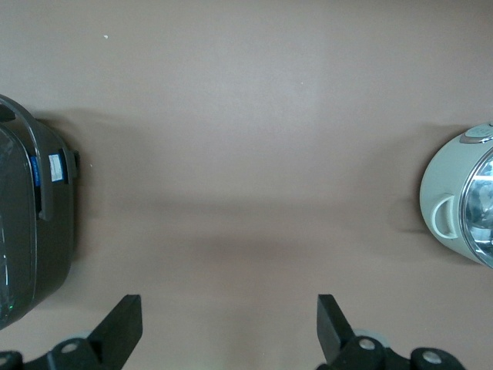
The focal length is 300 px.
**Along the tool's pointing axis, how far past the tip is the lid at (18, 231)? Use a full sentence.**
The approach-axis offset between the TCP and the lid at (18, 231) is 0.262 metres.

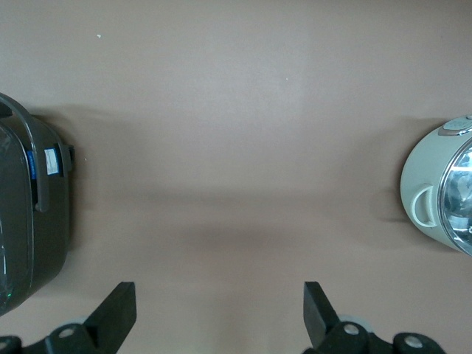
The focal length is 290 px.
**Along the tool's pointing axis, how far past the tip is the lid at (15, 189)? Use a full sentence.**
The approach-axis offset between the TCP and the lid at (15, 189) is 0.266 metres.

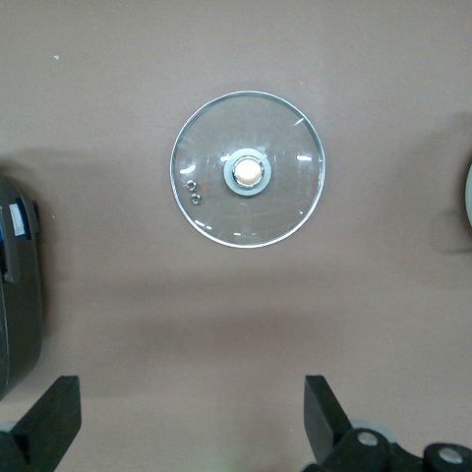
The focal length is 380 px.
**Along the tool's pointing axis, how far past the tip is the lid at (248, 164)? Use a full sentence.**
The approach-axis offset between the TCP and the lid at (248, 164) is 0.423 metres.

